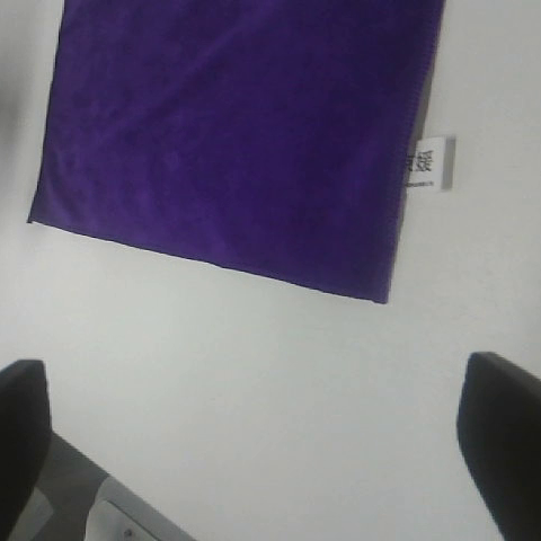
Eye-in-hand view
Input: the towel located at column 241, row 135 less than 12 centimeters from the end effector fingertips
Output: no
